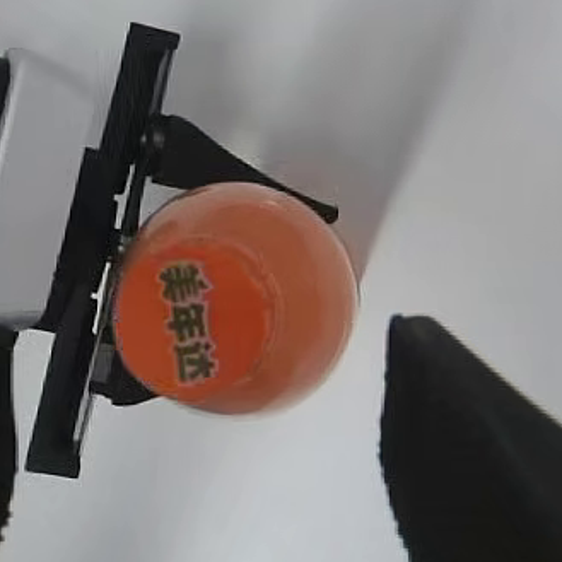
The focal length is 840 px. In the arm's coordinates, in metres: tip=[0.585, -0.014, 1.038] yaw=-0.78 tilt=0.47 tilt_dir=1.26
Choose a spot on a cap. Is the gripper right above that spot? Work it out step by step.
Cap: pixel (192, 311)
Spot straight below the gripper: (234, 349)
Gap right in the picture ~ -0.008 m
Gap up in the picture ~ 0.006 m
Picture right, in the arm's axes = (cos(yaw), sin(yaw)) = (cos(-0.78), sin(-0.78)) = (0.711, -0.703)
Picture up, in the arm's axes = (-sin(yaw), cos(yaw)) = (0.703, 0.711)
Move = gap right * picture right + gap up * picture up = -0.008 * (0.711, -0.703) + 0.006 * (0.703, 0.711) = (-0.001, 0.010) m
Target = tip + move = (0.585, -0.014) + (-0.001, 0.010) = (0.584, -0.004) m
Distance to move = sqrt((-0.001)**2 + 0.010**2) = 0.010 m
Lined up (within 0.02 m)? 0.010 < 0.02, so yes
